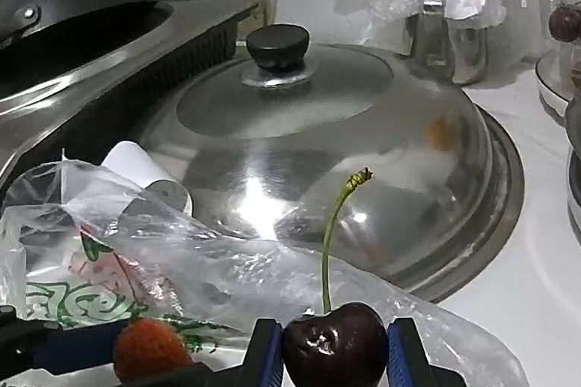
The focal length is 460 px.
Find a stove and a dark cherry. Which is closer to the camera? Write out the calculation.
Stove: pixel (68, 33), depth ≈ 41.3 cm
Dark cherry: pixel (335, 355), depth ≈ 10.9 cm
Depths: 10.9 < 41.3
Closer to the camera: dark cherry
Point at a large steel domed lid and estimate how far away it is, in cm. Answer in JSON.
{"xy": [340, 162], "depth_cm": 25.0}
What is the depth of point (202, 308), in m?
0.200
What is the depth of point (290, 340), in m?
0.114
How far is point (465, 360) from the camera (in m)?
0.141
